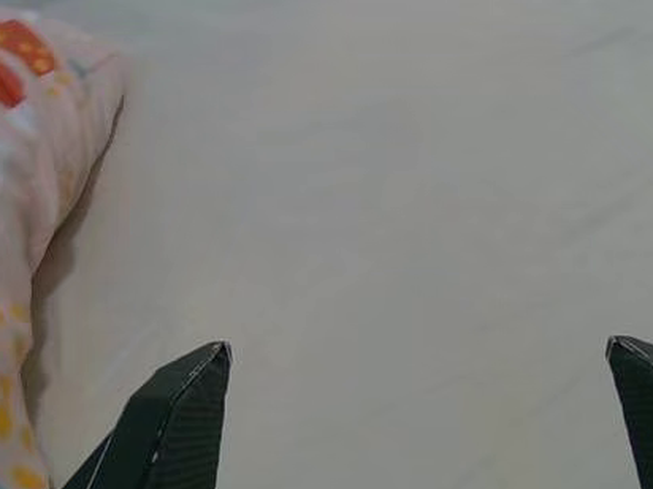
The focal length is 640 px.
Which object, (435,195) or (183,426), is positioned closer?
(183,426)

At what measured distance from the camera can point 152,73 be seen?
0.647 metres

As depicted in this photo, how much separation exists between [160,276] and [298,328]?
4.49 inches

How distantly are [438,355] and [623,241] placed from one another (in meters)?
0.105

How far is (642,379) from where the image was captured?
0.326ft

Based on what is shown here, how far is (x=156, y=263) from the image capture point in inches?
15.93

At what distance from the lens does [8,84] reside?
0.419 metres

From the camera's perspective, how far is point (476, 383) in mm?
267

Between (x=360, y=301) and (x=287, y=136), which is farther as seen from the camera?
(x=287, y=136)

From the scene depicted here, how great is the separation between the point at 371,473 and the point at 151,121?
0.404 metres

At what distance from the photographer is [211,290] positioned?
14.44 inches

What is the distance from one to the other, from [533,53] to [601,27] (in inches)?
2.04

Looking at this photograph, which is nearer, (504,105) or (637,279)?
(637,279)

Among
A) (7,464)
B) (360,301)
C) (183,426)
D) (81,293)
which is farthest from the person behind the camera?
(81,293)

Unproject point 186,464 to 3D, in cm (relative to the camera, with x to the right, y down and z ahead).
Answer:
(-1.9, 3.0, 8.7)

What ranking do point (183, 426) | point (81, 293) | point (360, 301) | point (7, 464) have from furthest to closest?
1. point (81, 293)
2. point (360, 301)
3. point (7, 464)
4. point (183, 426)

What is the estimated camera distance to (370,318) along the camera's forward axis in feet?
1.024

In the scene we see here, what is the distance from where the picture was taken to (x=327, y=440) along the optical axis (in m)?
0.270

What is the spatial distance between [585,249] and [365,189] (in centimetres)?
14.0

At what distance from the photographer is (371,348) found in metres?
0.299

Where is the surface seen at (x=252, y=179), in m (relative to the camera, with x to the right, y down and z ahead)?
(-0.050, -0.044, 0.440)

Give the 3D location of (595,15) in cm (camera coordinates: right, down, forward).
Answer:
(19.7, -16.9, 46.4)
